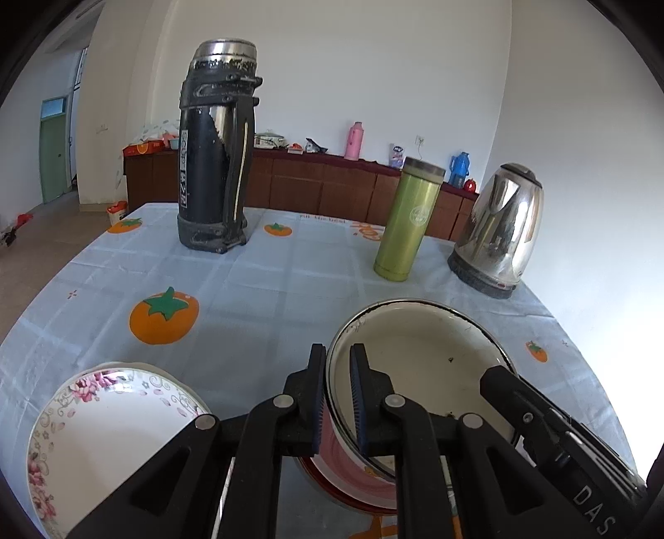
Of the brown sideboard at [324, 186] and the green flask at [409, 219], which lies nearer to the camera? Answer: The green flask, it seems.
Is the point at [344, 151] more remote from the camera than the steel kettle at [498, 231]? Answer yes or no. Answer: yes
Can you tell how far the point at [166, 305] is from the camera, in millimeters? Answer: Somewhere near 253 millimeters.
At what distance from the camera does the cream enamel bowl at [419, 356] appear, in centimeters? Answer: The cream enamel bowl at [419, 356] sits about 14.9 centimeters away.
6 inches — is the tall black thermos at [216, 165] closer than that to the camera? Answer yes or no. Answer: no
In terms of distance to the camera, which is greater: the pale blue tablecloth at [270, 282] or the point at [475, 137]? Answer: It would be the point at [475, 137].
